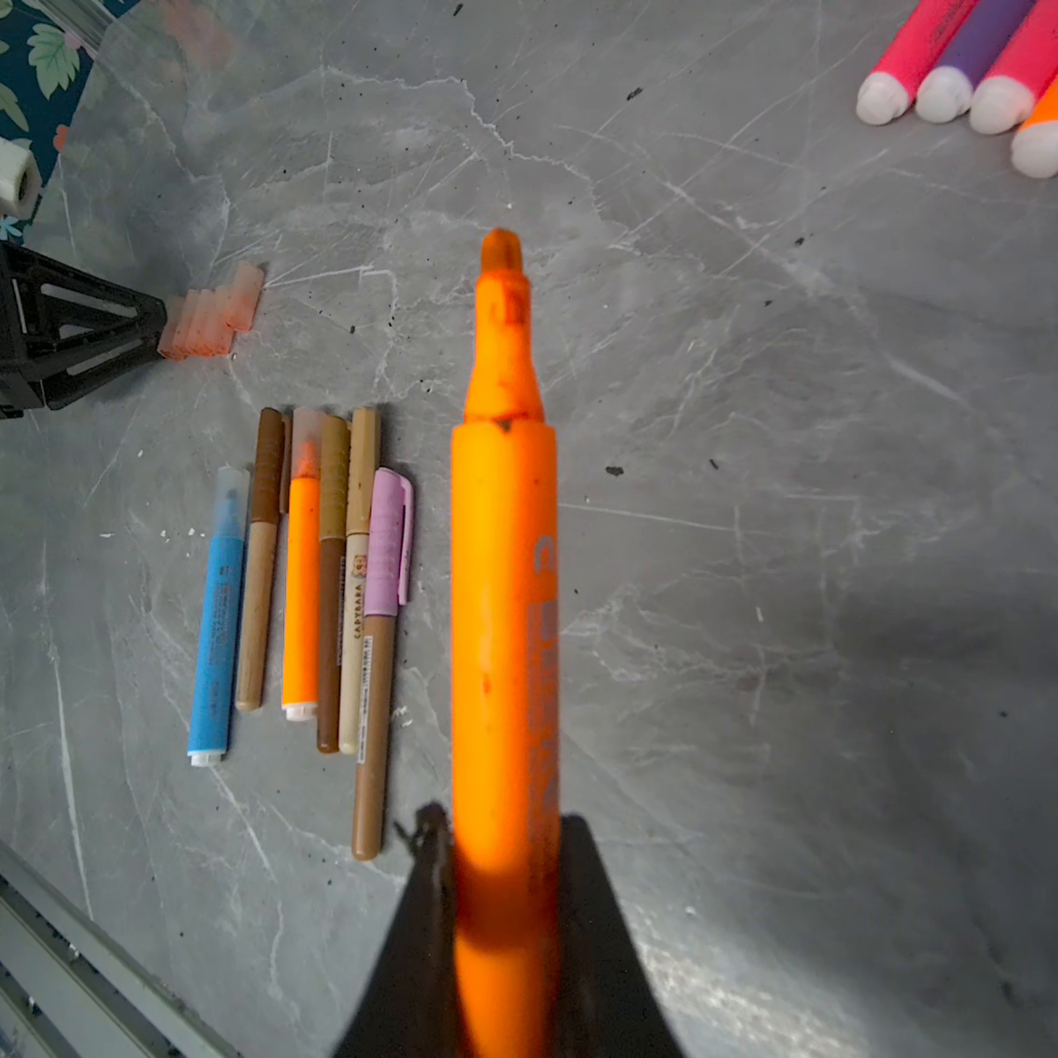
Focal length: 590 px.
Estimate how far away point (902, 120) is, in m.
0.185
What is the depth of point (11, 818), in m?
0.342
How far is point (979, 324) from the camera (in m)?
0.161
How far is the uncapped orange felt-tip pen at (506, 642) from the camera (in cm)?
7.2
